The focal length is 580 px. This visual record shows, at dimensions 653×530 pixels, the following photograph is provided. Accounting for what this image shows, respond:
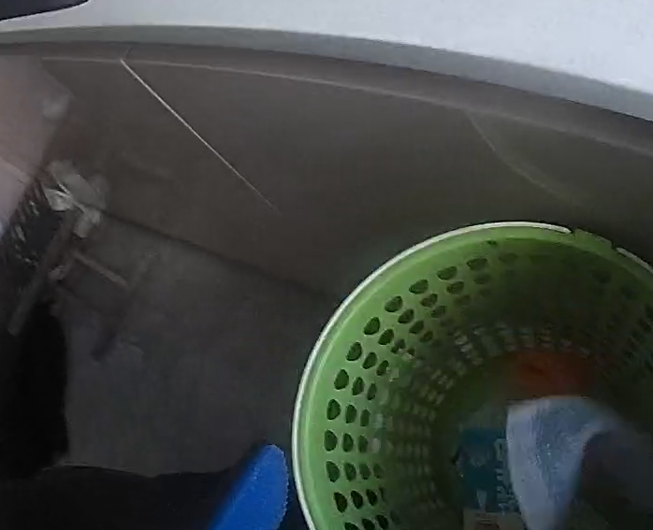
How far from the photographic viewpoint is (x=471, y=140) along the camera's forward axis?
0.981 feet

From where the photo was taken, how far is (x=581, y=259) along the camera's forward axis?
33.2 cm

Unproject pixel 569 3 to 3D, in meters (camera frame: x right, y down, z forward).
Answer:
(0.095, -0.112, 0.208)

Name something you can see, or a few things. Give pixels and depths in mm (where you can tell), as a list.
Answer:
- green perforated waste basket (381,334): 402 mm
- pale wrapper (552,447)

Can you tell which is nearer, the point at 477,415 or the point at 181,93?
the point at 181,93

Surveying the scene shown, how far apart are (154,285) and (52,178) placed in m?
0.40

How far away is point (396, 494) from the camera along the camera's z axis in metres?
0.44

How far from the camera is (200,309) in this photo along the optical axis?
1.30m

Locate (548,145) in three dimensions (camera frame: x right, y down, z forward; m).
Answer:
(0.107, -0.061, 0.265)

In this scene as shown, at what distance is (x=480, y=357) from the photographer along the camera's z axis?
539 millimetres

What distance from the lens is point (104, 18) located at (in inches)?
13.41

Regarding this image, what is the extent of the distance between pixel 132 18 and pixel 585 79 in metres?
0.27

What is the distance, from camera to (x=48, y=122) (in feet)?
4.40

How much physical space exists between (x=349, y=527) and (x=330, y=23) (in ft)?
0.98

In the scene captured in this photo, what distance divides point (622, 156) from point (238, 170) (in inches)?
16.14

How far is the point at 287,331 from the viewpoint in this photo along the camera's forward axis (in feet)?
3.88

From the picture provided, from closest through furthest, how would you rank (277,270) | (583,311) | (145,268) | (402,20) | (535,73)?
(535,73)
(402,20)
(583,311)
(277,270)
(145,268)

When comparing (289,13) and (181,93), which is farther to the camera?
(181,93)
